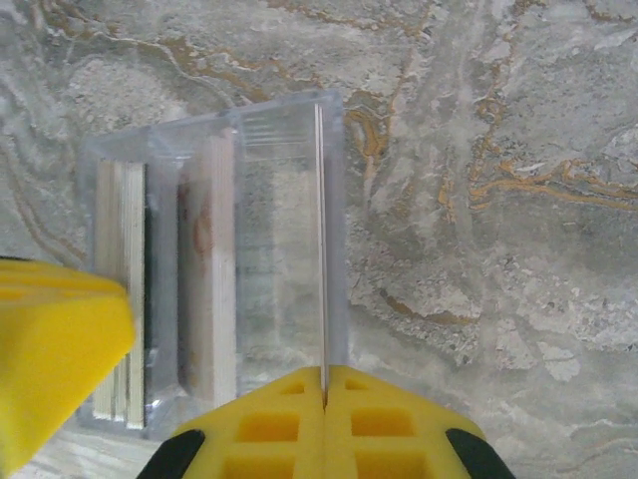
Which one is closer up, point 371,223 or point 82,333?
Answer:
point 82,333
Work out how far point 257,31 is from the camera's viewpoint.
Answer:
~181 mm
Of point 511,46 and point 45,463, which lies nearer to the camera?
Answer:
point 511,46
